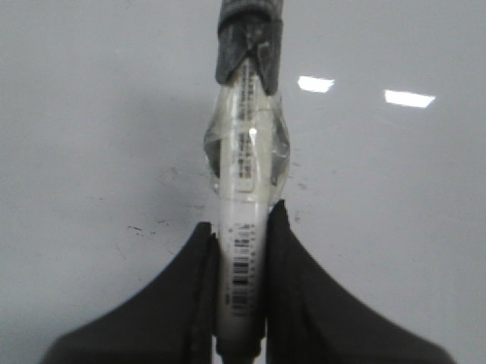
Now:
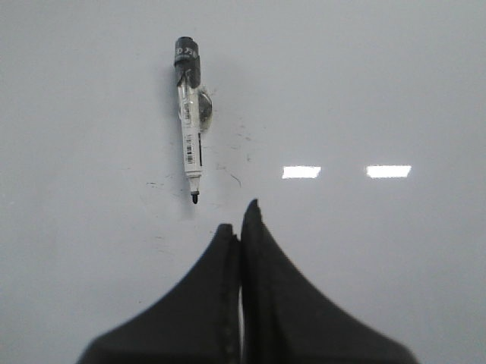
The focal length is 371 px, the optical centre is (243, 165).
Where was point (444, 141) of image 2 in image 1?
out of view
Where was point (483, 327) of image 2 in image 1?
out of view
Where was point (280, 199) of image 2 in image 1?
hidden
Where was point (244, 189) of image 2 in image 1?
hidden
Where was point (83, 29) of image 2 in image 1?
out of view
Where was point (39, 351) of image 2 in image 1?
out of view
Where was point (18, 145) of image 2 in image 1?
out of view
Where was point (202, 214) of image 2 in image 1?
hidden
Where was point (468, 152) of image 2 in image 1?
out of view
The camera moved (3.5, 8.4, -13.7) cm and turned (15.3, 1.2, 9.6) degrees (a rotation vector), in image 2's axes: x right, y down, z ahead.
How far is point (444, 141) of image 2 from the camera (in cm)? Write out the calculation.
In image 1: out of view, so can't triangulate
Estimated depth ~ 31.7 cm
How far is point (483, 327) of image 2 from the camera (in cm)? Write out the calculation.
In image 1: out of view, so can't triangulate
Estimated depth ~ 30.3 cm
